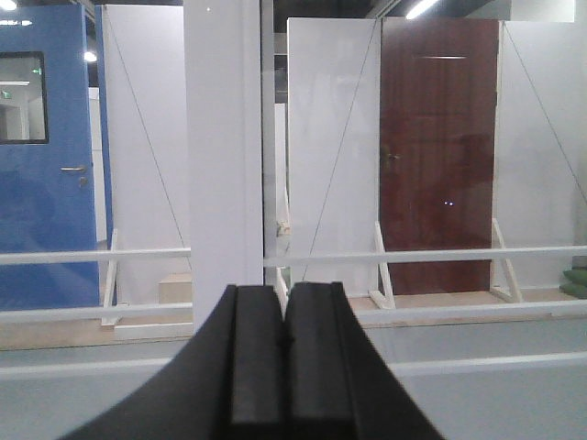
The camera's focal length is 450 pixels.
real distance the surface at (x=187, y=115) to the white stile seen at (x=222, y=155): 6.3 cm
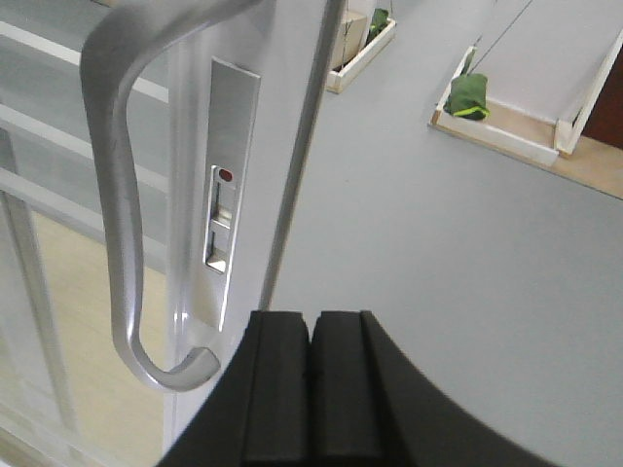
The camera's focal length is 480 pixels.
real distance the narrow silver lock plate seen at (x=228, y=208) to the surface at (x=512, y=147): 240.0 cm
